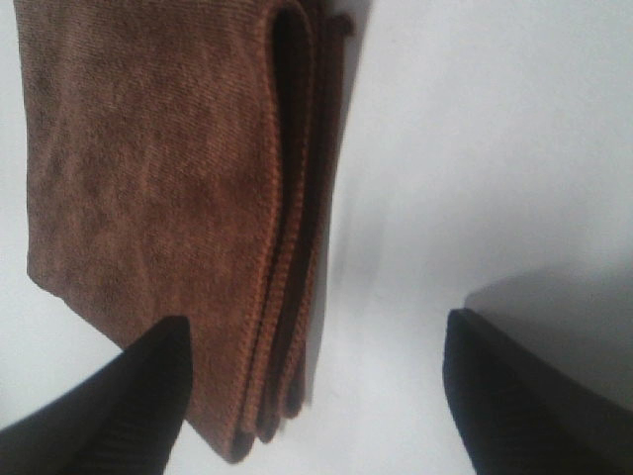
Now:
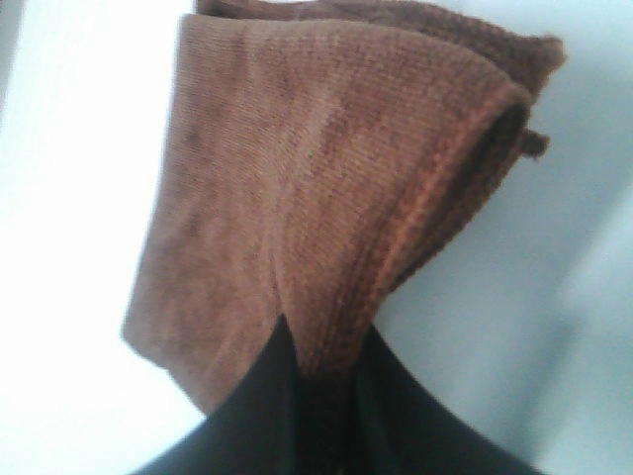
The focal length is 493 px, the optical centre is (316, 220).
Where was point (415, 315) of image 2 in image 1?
hidden
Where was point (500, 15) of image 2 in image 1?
out of view
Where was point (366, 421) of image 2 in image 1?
on the gripper
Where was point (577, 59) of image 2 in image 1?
out of view
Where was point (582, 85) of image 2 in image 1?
out of view
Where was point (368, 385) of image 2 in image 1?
on the gripper
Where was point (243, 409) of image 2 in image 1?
on the gripper
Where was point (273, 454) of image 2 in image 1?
on the gripper
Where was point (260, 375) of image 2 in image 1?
on the gripper
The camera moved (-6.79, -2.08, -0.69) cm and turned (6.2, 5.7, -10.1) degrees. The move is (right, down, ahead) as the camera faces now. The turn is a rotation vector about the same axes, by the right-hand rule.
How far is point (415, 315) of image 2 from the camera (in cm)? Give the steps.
In image 1: hidden, so can't triangulate
Depth ≈ 17.7 cm
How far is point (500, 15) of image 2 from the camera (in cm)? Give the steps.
In image 1: out of view, so can't triangulate
Depth ≈ 15.4 cm
